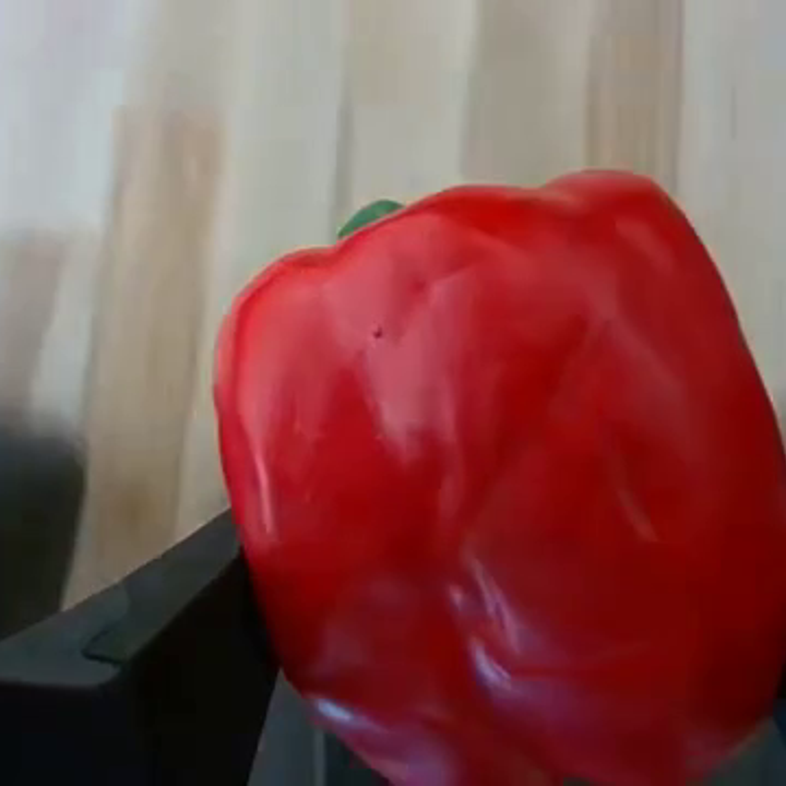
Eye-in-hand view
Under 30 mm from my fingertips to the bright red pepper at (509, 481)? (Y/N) N
